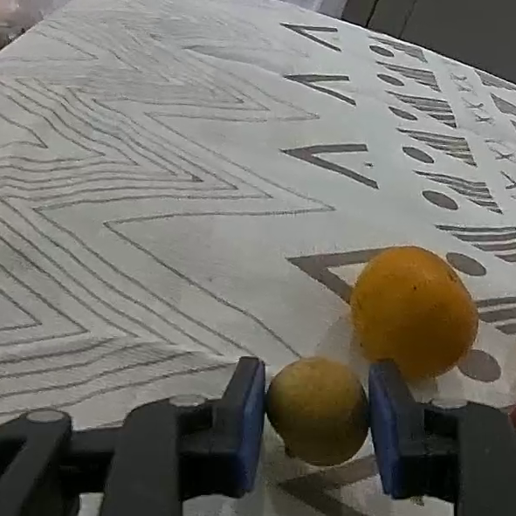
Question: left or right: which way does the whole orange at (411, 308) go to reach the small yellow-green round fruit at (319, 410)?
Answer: left

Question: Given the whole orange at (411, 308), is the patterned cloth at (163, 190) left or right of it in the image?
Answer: left

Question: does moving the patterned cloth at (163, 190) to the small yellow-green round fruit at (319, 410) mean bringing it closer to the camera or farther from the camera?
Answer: closer

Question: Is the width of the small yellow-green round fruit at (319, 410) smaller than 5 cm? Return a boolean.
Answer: True

